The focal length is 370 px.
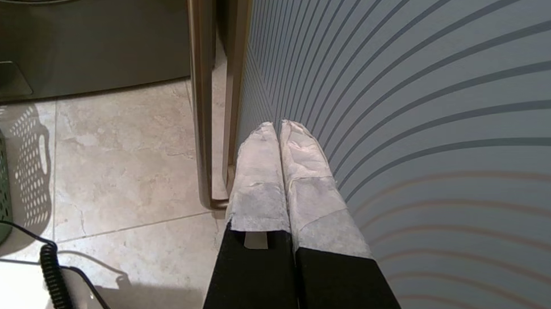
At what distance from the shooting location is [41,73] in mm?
787

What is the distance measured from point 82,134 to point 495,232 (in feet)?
2.852

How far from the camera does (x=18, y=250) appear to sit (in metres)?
0.685

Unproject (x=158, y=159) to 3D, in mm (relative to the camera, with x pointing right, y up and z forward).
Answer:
(-273, -10, 836)

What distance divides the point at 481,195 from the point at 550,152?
0.041 m

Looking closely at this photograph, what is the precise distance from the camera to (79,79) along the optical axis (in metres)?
0.833

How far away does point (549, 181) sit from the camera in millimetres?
149

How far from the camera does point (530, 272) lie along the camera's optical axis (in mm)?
167

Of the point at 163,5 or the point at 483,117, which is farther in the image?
the point at 163,5

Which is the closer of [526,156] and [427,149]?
[526,156]

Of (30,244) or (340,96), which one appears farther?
(30,244)

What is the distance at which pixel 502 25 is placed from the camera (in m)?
0.149

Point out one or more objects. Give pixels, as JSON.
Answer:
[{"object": "coiled cable", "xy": [53, 278]}]

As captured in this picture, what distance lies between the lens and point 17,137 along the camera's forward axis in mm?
808

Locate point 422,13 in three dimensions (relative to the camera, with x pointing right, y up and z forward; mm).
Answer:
(71, 69, 183)

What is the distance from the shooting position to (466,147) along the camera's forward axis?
0.181 metres

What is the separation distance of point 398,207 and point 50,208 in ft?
2.462

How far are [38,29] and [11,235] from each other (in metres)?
0.419
